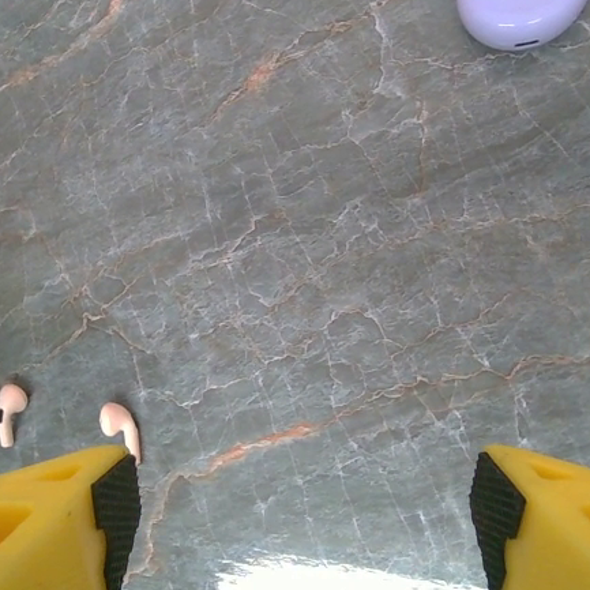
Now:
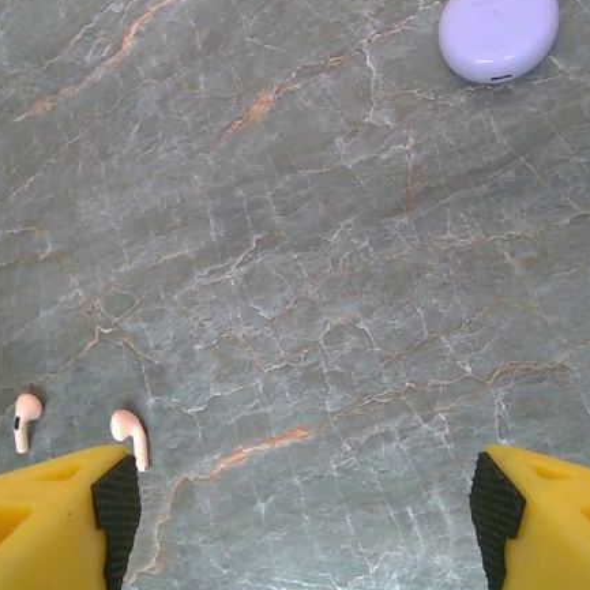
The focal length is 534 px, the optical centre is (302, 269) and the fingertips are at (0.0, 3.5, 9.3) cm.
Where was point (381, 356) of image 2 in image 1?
[391, 348]
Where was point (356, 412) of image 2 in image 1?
[363, 408]
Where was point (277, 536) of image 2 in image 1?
[278, 538]
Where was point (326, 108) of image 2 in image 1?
[331, 78]
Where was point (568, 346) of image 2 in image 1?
out of view
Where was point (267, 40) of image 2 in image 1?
[267, 3]
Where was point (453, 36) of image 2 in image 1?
out of view
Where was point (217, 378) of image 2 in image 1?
[213, 369]
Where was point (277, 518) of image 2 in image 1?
[278, 519]
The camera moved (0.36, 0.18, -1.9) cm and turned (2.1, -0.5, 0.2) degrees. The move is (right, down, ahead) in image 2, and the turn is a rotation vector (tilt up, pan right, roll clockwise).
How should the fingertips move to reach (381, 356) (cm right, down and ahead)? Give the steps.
In image 1: (391, 348)
Lens distortion: small
Without the rotation = (391, 348) rotated by (-2.1, 0.5, -0.2) degrees = (397, 368)
Shift in x = 397 - 381 = 16 px
Pixels from centre = 397 - 302 = 95 px
Depth = (focal length * move right - pixels from centre * move ahead) / shift = (534 * 0.36 - 95 * (-1.9)) / 16 = (192.24 - (-180.5)) / 16 = 372.74 / 16 = 23.3 cm
Right of the camera = (x - centre x) * depth / focal length = (381 - 302) * 23.3 / 534 = 3.4 cm
Down from the camera = (y - centre y) * depth / focal length = (356 - 269) * 23.3 / 534 = 3.8 cm
Offset = (right, down, depth) - fingertips = (3.4, 3.8, 23.3) - (0.0, 3.5, 9.3) = (3.4, 0.3, 14.0) cm
Between the fingers? no
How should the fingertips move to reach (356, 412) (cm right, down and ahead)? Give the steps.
In image 1: (363, 408)
Lens distortion: small
Without the rotation = (363, 408) rotated by (-2.1, 0.5, -0.2) degrees = (369, 429)
Shift in y = 429 - 412 = 17 px
Pixels from centre = 429 - 269 = 160 px
Depth = (focal length * move down - pixels from centre * move ahead) / shift = (534 * 0.18 - 160 * (-1.9)) / 17 = (96.12 - (-304)) / 17 = 400.12 / 17 = 23.5 cm
Right of the camera = (x - centre x) * depth / focal length = (356 - 302) * 23.5 / 534 = 2.4 cm
Down from the camera = (y - centre y) * depth / focal length = (412 - 269) * 23.5 / 534 = 6.3 cm
Offset = (right, down, depth) - fingertips = (2.4, 6.3, 23.5) - (0.0, 3.5, 9.3) = (2.4, 2.8, 14.2) cm
Between the fingers? no
